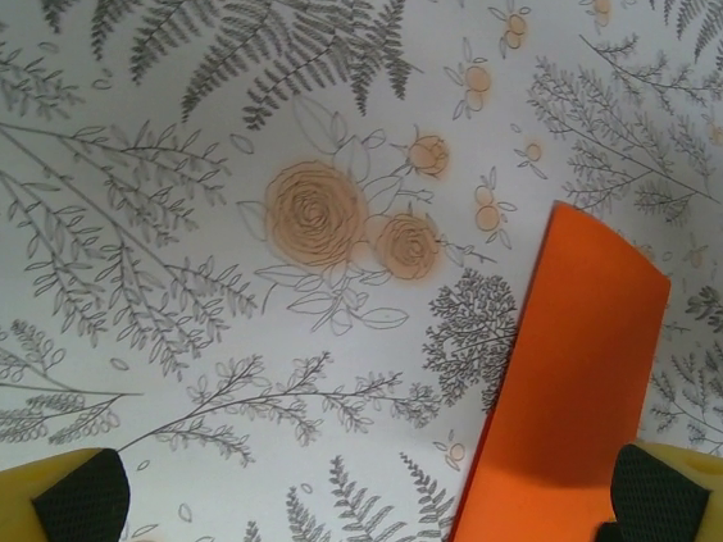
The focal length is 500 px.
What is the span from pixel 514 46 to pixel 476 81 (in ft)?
0.10

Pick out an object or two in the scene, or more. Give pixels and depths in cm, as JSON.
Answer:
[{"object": "paper", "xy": [572, 388], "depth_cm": 24.0}]

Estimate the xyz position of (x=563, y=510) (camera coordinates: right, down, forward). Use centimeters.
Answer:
(9.8, 11.6, 23.6)

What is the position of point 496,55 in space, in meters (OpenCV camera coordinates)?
(0.061, -0.097, 0.227)

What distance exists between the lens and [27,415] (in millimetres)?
146

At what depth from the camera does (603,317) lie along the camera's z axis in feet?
0.82

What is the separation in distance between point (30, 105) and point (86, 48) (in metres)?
0.03

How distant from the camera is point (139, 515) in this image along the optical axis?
158 mm

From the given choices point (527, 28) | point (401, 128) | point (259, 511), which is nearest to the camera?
point (259, 511)

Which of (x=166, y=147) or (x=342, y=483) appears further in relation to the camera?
(x=342, y=483)

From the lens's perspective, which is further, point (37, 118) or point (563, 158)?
point (563, 158)

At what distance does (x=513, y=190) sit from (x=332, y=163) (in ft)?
0.29

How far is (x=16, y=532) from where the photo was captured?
65 mm

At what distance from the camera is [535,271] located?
233 mm

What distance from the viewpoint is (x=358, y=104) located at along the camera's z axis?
0.646ft

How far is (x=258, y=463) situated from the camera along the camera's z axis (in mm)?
175

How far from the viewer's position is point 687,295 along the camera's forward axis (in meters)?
0.28

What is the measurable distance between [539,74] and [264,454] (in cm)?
20.7
